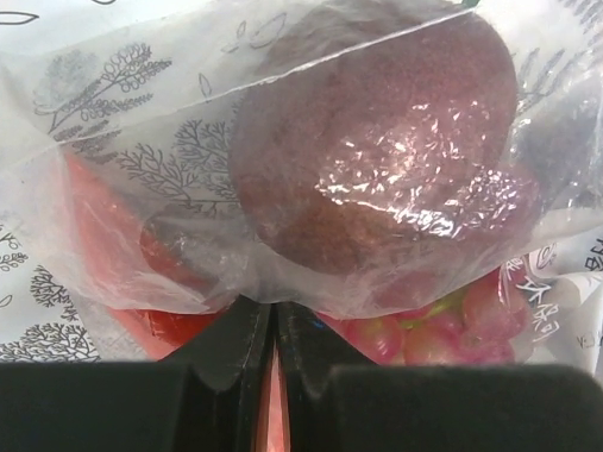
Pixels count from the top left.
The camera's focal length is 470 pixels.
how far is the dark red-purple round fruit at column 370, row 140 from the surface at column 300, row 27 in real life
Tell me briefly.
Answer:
Close to 3.6 cm.
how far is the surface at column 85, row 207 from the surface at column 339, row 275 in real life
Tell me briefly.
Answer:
Close to 7.0 cm.
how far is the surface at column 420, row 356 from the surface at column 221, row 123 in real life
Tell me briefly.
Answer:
Close to 9.7 cm.
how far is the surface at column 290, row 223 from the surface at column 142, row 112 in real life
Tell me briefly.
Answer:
Close to 4.8 cm.
